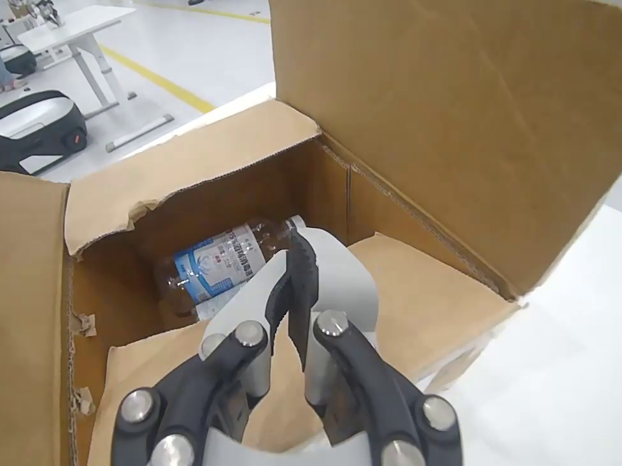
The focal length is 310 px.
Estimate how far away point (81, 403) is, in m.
0.179
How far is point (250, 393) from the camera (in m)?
0.083
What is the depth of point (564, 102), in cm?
10.6
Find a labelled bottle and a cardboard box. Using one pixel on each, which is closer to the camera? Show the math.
Labelled bottle: at (205, 270), depth ≈ 33.2 cm
Cardboard box: at (482, 169), depth ≈ 14.8 cm
Comparison: 14.8 < 33.2
Closer: cardboard box
